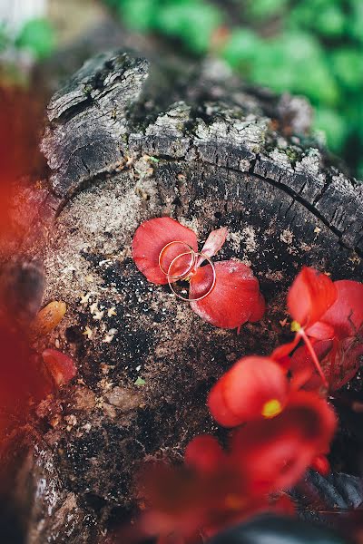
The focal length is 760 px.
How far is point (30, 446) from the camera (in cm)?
31.3
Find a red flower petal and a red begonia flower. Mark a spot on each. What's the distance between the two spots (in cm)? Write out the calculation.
Red flower petal: at (284, 442), depth: about 25.4 cm
Red begonia flower: at (206, 280), depth: about 32.5 cm
Gap in the image plane: about 5.8 cm
Depth gap = 32.5 - 25.4 = 7.1 cm
Straight-line distance = sqrt(gap in the image plane^2 + depth gap^2) = sqrt(5.8^2 + 7.1^2) = 9.2 cm
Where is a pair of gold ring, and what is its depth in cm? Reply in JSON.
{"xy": [189, 269], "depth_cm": 32.3}
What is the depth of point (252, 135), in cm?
33.4
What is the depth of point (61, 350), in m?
0.321
